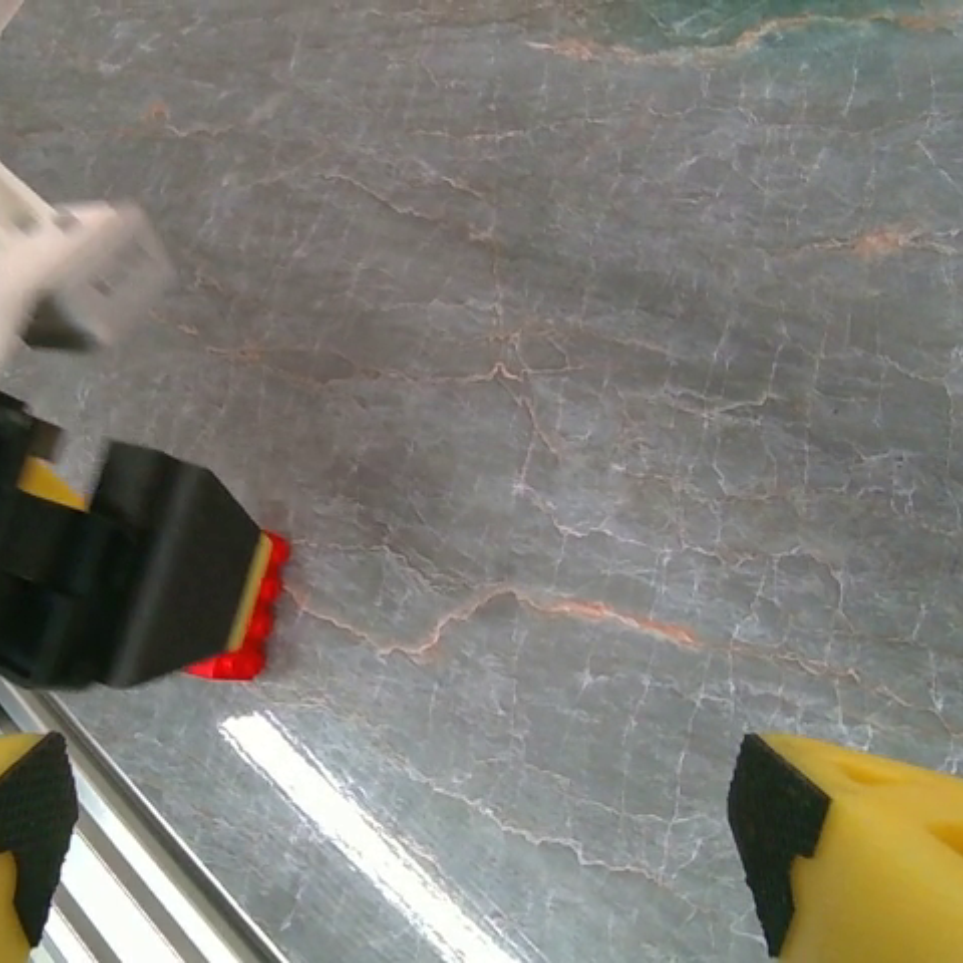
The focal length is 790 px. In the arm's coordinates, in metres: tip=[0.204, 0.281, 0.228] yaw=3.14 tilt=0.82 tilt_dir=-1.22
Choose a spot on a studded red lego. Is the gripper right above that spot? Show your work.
Studded red lego: at (239, 671)
Spot straight below the gripper: (606, 735)
Error right in the picture: about -0.141 m
Error up in the picture: about 0.026 m
Picture right, in the arm's axes = (cos(yaw), sin(yaw)) = (cos(3.14), sin(3.14)) = (-1.000, 0.002)
Picture up, in the arm's axes = (-sin(yaw), cos(yaw)) = (-0.002, -1.000)
Move = error right * picture right + error up * picture up = -0.141 * (-1.000, 0.002) + 0.026 * (-0.002, -1.000) = (0.141, -0.026) m
Target = tip + move = (0.204, 0.281) + (0.141, -0.026) = (0.345, 0.255) m
Length of the move = sqrt(0.141^2 + (-0.026)^2) = 0.143 m
Lined up (within 0.02 m)? 0.143 >= 0.02, so no
